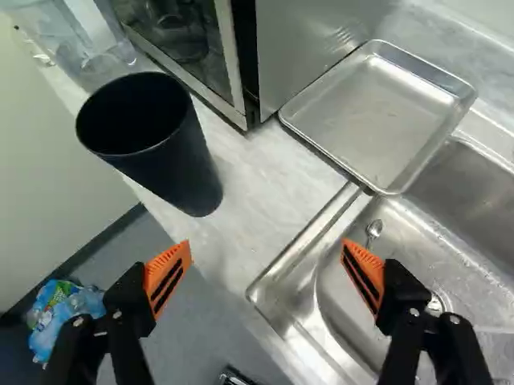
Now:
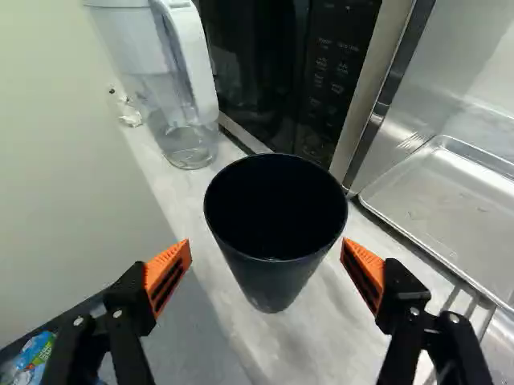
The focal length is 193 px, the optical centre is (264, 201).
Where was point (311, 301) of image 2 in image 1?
[234, 204]
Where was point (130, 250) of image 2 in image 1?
[105, 200]
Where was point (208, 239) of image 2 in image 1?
hidden
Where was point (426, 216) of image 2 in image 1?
[340, 126]
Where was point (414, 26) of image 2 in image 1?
out of view
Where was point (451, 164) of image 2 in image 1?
[379, 72]
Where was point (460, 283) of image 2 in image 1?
[353, 178]
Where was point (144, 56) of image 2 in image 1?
out of view
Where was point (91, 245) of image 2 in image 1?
[63, 199]
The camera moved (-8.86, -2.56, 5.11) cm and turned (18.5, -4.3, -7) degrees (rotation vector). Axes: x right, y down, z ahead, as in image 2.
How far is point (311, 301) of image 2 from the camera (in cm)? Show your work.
In image 1: (234, 204)
Lens distortion: small
Corrected for the turn = (234, 204) rotated by (-18.5, 4.3, 7) degrees = (243, 265)
Parallax in x = 243 - 311 = -68 px
Pixels from centre = 243 - 264 = -21 px
Depth = (focal length * move right - pixels from centre * move ahead) / parallax = (193 * (-8.86) - (-21) * 5.11) / (-68) = (-1709.98 - (-107.31)) / (-68) = -1602.67 / (-68) = 23.6 cm
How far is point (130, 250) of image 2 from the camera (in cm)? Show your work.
In image 1: (105, 200)
Lens distortion: small
Corrected for the turn = (105, 200) rotated by (-18.5, 4.3, 7) degrees = (121, 244)
Parallax in x = 121 - 130 = -9 px, too small to triangulate
Depth by eye: about 97.4 cm
